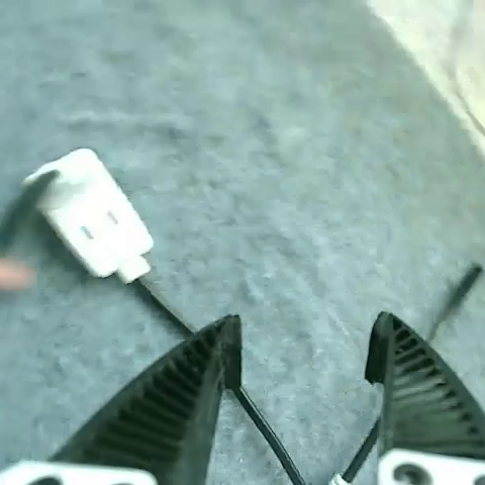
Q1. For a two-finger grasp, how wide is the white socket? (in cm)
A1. About 3.1 centimetres.

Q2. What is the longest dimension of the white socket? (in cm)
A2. 5.9 centimetres or so.

